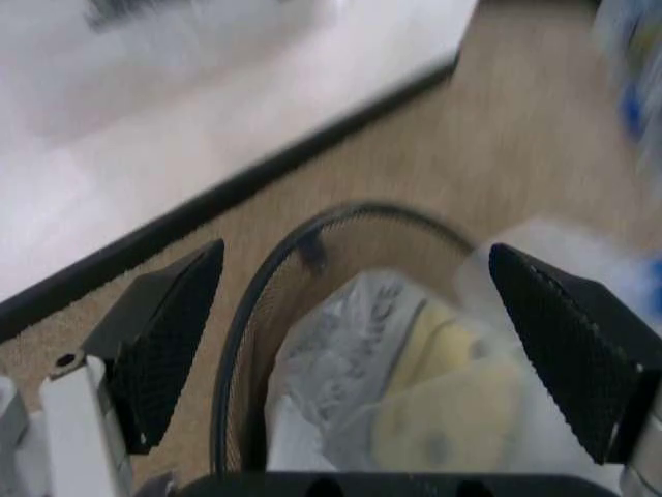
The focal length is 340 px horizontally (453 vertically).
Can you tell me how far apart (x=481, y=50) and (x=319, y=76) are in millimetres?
492

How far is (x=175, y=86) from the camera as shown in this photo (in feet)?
1.003

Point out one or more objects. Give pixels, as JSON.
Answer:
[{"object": "draped bag", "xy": [414, 383]}]

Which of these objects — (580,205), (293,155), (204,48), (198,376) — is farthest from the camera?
(580,205)

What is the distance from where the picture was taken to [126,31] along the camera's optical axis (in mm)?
246

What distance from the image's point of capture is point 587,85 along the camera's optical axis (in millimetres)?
777

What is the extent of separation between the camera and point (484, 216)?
600 millimetres

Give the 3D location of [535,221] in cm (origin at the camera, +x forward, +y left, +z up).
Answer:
(61.7, -38.1, 4.2)

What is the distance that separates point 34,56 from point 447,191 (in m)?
0.561

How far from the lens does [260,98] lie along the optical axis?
1.306 ft

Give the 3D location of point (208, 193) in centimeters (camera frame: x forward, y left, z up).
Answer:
(46.4, 16.7, 6.0)

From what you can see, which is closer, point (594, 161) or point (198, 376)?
point (198, 376)

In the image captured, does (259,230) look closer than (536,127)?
Yes

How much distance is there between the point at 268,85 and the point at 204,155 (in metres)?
0.100

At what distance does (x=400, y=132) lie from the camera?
0.630 metres

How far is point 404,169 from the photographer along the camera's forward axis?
0.605 meters

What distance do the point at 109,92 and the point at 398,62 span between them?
0.434 m

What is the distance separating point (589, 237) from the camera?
2.067ft
